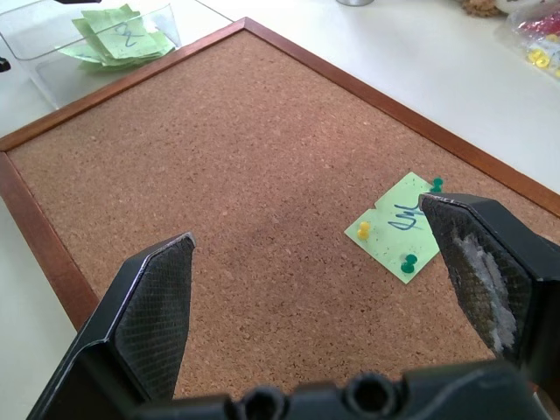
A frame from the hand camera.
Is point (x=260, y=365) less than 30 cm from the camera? Yes.
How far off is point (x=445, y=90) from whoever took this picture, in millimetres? 332 mm.
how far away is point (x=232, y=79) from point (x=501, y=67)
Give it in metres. 0.275 m.
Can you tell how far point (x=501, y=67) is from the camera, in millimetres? 351 mm.
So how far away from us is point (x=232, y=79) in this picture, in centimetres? 33.2 cm.
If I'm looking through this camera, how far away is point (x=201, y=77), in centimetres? 33.5 cm.
